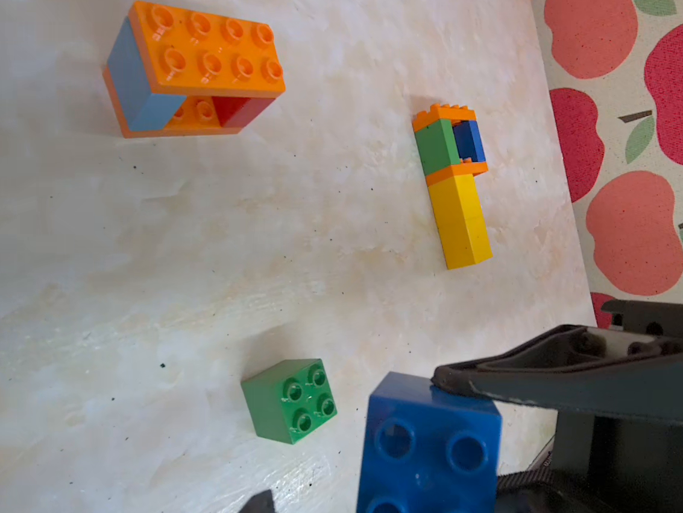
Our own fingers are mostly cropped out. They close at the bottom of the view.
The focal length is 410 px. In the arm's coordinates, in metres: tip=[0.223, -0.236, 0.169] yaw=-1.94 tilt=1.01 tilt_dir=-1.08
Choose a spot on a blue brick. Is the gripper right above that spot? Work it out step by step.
Blue brick: pixel (428, 470)
Spot straight below the gripper: (395, 508)
Error right in the image ≈ 0.001 m
Error up in the image ≈ 0.009 m
Image right, in the arm's axes = (cos(yaw), sin(yaw)) = (cos(-1.94), sin(-1.94)) = (-0.361, -0.933)
Image up, in the arm's axes = (-sin(yaw), cos(yaw)) = (0.933, -0.361)
Move = error right · image right + error up · image up = 0.001 · (-0.361, -0.933) + 0.009 · (0.933, -0.361) = (0.008, -0.004) m
Target = tip + move = (0.223, -0.236) + (0.008, -0.004) = (0.231, -0.240) m
Length of the move = √(0.008² + (-0.004)²) = 0.009 m
Lined up (within 0.02 m)? 0.009 < 0.02, so yes
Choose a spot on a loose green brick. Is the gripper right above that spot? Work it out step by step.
Loose green brick: pixel (291, 400)
Spot straight below the gripper: (395, 508)
Error right in the image ≈ 0.042 m, ignoring height (the point only appears left of the landing spot because of the viewpoint)
Error up in the image ≈ 0.018 m
Image right, in the arm's axes = (cos(yaw), sin(yaw)) = (cos(-1.94), sin(-1.94)) = (-0.361, -0.933)
Image up, in the arm's axes = (-sin(yaw), cos(yaw)) = (0.933, -0.361)
Move = error right · image right + error up · image up = 0.042 · (-0.361, -0.933) + 0.018 · (0.933, -0.361) = (0.002, -0.046) m
Target = tip + move = (0.223, -0.236) + (0.002, -0.046) = (0.225, -0.282) m
Length of the move = √(0.002² + (-0.046)²) = 0.046 m
Lined up (within 0.02 m)? 0.046 ≥ 0.02, so no
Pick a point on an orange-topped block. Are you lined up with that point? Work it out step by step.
Orange-topped block: pixel (193, 66)
Spot straight below the gripper: (395, 508)
Error right in the image ≈ -0.026 m
Error up in the image ≈ 0.154 m
Image right, in the arm's axes = (cos(yaw), sin(yaw)) = (cos(-1.94), sin(-1.94)) = (-0.361, -0.933)
Image up, in the arm's axes = (-sin(yaw), cos(yaw)) = (0.933, -0.361)
Move = error right · image right + error up · image up = -0.026 · (-0.361, -0.933) + 0.154 · (0.933, -0.361) = (0.153, -0.031) m
Target = tip + move = (0.223, -0.236) + (0.153, -0.031) = (0.376, -0.267) m
Length of the move = √(0.153² + (-0.031)²) = 0.156 m
Lined up (within 0.02 m)? 0.156 ≥ 0.02, so no
